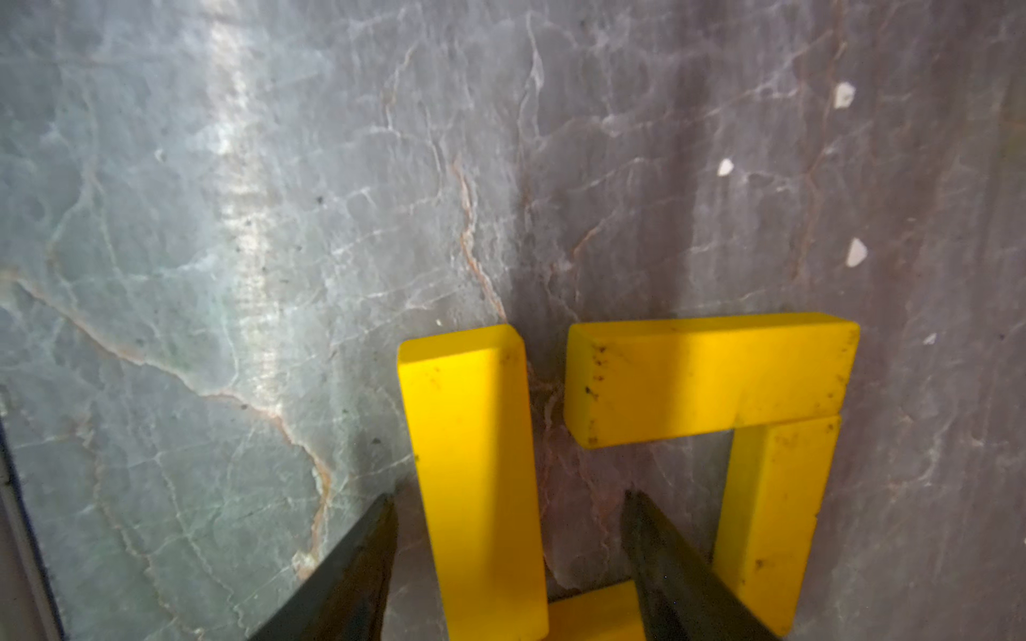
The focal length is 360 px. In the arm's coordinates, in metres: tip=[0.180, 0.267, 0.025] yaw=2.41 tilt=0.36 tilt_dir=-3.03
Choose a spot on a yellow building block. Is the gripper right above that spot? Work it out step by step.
Yellow building block: at (778, 470)
Where the gripper would land: (509, 517)
Offset right in the image ≈ 0.093 m
Offset up in the image ≈ -0.001 m
Image right, in the arm's axes = (cos(yaw), sin(yaw)) = (cos(2.41), sin(2.41)) = (-0.744, 0.668)
Image up, in the arm's axes = (-sin(yaw), cos(yaw)) = (-0.668, -0.744)
Move = offset right · image right + offset up · image up = 0.093 · (-0.744, 0.668) + (-0.001) · (-0.668, -0.744) = (-0.069, 0.063) m
Target = tip + move = (0.180, 0.267) + (-0.069, 0.063) = (0.111, 0.330) m
Distance to move = √((-0.069)² + 0.063²) = 0.093 m
Lined up (within 0.02 m)? 0.093 ≥ 0.02, so no
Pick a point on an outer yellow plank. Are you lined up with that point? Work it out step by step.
Outer yellow plank: at (465, 370)
Where the gripper would land: (509, 517)
Offset right in the image ≈ -0.011 m
Offset up in the image ≈ 0.040 m
Image right, in the arm's axes = (cos(yaw), sin(yaw)) = (cos(2.41), sin(2.41)) = (-0.744, 0.668)
Image up, in the arm's axes = (-sin(yaw), cos(yaw)) = (-0.668, -0.744)
Move = offset right · image right + offset up · image up = -0.011 · (-0.744, 0.668) + 0.040 · (-0.668, -0.744) = (-0.019, -0.037) m
Target = tip + move = (0.180, 0.267) + (-0.019, -0.037) = (0.161, 0.230) m
Distance to move = √((-0.019)² + (-0.037)²) = 0.042 m
Lined up (within 0.02 m)? 0.042 ≥ 0.02, so no
